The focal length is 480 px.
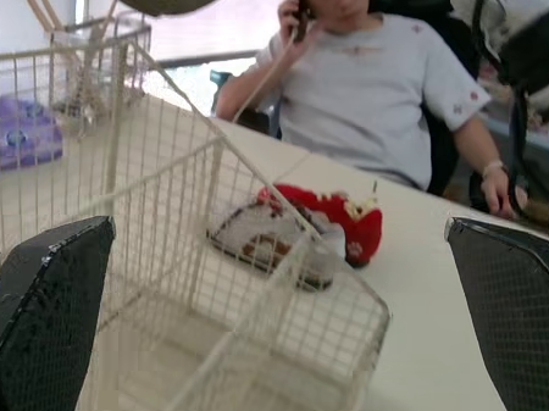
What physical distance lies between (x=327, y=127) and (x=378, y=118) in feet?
0.40

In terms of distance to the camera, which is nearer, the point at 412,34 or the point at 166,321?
the point at 166,321

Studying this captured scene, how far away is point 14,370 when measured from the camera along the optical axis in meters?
0.06

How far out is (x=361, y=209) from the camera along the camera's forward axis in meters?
0.57

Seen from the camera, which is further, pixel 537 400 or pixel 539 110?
pixel 539 110

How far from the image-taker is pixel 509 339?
0.269 feet

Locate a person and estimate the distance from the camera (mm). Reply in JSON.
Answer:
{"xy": [358, 85], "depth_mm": 1145}

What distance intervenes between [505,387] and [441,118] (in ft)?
3.97

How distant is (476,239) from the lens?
9.4 centimetres

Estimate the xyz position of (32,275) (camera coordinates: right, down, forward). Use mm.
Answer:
(-34, 10, 66)

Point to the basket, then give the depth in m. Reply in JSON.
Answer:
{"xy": [248, 318], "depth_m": 0.235}

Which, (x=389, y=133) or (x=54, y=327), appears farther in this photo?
(x=389, y=133)

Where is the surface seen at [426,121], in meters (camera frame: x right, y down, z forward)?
(0.388, -0.216, 1.254)

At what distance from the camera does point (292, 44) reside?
1076 millimetres

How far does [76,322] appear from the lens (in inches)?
3.07

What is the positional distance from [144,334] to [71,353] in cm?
32.8

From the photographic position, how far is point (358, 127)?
1.16 meters

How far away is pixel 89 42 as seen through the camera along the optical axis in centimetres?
63.4

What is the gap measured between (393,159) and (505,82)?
34.61 inches
